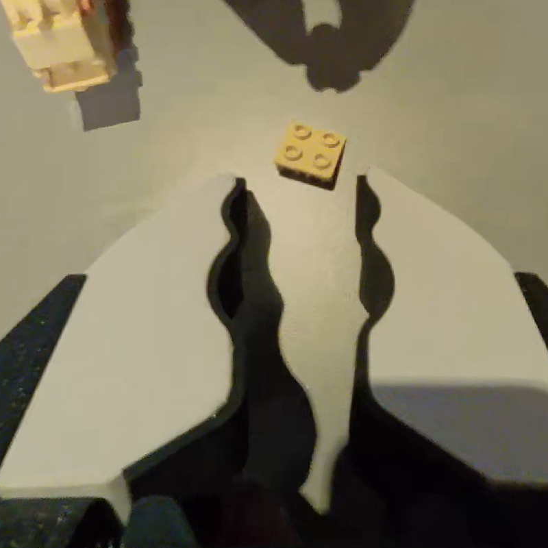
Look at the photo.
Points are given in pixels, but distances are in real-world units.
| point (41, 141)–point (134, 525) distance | 4.9 inches |
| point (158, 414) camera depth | 2.9 inches |
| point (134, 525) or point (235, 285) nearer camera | Point (134, 525) |
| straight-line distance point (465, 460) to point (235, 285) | 2.2 inches |
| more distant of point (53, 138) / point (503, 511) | Point (53, 138) |
